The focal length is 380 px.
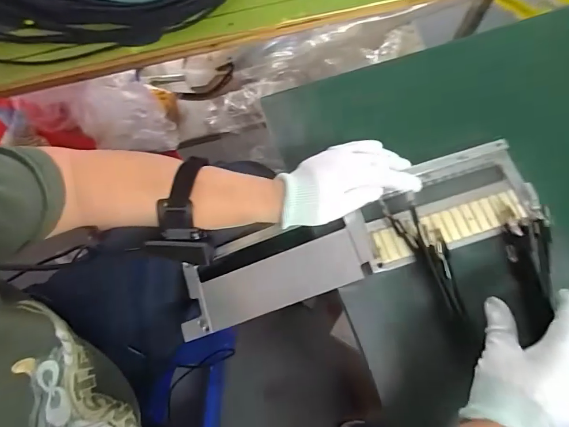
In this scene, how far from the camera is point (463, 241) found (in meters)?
0.414

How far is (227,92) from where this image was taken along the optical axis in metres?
0.860

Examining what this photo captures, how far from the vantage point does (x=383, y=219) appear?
0.423 metres

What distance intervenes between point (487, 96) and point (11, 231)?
63.8cm

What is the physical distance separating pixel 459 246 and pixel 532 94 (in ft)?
1.073

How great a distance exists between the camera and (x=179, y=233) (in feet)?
1.324

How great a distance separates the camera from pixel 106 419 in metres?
0.332

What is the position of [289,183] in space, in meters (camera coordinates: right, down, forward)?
(0.006, -0.030, 0.394)

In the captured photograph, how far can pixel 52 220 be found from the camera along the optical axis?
338mm

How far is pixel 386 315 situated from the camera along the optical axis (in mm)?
409

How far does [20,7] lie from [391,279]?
572 mm

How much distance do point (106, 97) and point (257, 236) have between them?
0.525m

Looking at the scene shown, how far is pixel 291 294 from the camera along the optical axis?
0.406 meters

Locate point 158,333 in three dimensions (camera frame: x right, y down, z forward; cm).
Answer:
(-15.4, 14.7, 47.1)

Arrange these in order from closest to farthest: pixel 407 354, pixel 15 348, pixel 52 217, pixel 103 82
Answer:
pixel 15 348 → pixel 52 217 → pixel 407 354 → pixel 103 82

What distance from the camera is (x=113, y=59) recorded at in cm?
48.6

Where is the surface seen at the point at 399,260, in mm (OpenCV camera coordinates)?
(122, 50, 407)

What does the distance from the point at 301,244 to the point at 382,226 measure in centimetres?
9.1

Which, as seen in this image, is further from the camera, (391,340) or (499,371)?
(391,340)

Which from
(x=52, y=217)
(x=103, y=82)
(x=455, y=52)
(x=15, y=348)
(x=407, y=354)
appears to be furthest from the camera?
(x=103, y=82)

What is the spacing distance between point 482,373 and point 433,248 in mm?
121

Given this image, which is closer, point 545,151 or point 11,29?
point 11,29

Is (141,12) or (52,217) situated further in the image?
(141,12)
